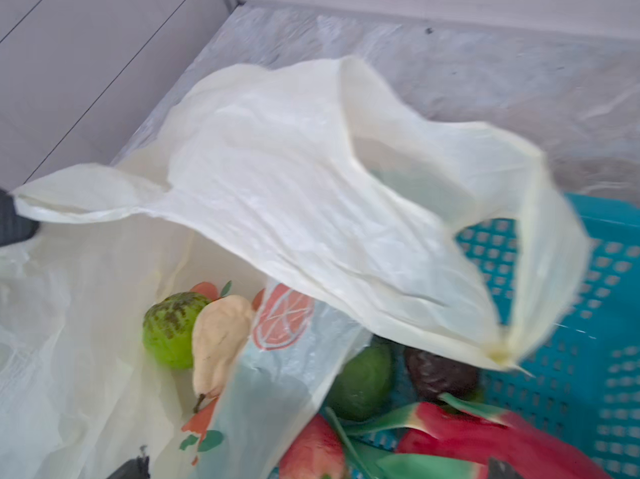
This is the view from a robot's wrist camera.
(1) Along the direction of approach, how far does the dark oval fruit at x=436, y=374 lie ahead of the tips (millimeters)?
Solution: 124 millimeters.
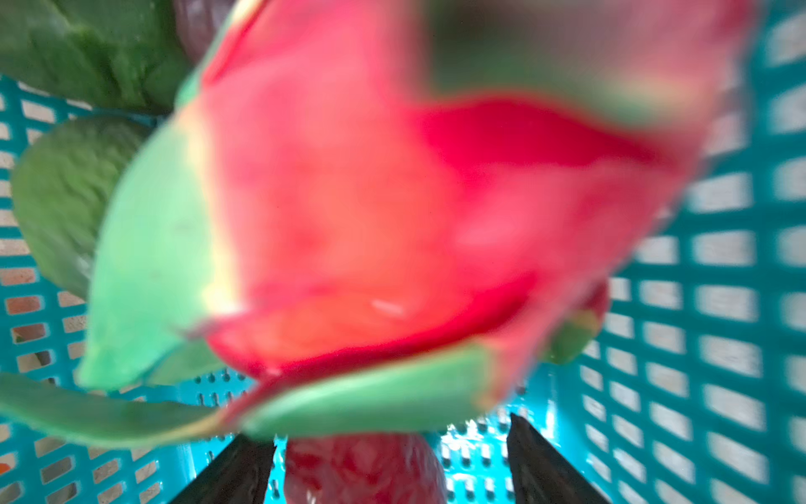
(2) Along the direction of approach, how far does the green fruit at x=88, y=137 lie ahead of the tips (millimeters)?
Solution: 34 millimeters.
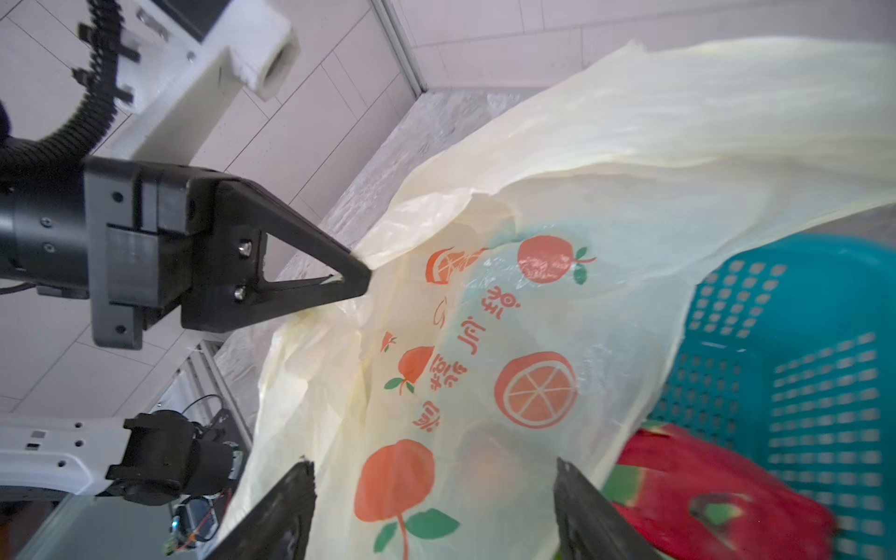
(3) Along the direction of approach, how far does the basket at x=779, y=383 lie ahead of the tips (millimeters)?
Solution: 127 millimeters.
